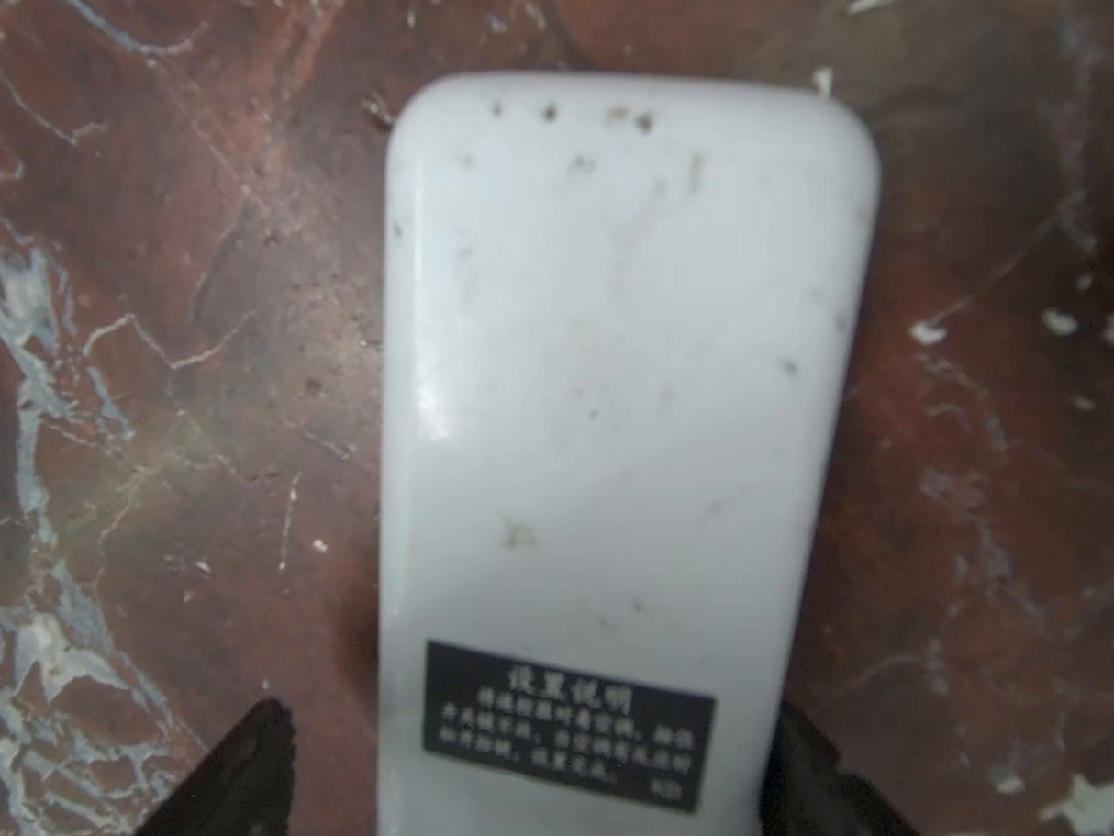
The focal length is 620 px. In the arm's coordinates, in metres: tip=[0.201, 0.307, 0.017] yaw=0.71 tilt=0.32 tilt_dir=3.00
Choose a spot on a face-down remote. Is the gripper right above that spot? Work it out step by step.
Face-down remote: at (618, 392)
Going straight down, the gripper lands at: (506, 730)
Offset right in the image ≈ 0.015 m
Offset up in the image ≈ 0.053 m
Image right, in the arm's axes = (cos(yaw), sin(yaw)) = (cos(0.71), sin(0.71)) = (0.758, 0.652)
Image up, in the arm's axes = (-sin(yaw), cos(yaw)) = (-0.652, 0.758)
Move = offset right × image right + offset up × image up = 0.015 × (0.758, 0.652) + 0.053 × (-0.652, 0.758) = (-0.023, 0.050) m
Goal = tip + move = (0.201, 0.307) + (-0.023, 0.050) = (0.178, 0.357) m
Distance to move = √((-0.023)² + 0.050²) = 0.055 m
Lined up (within 0.02 m)? 0.055 ≥ 0.02, so no
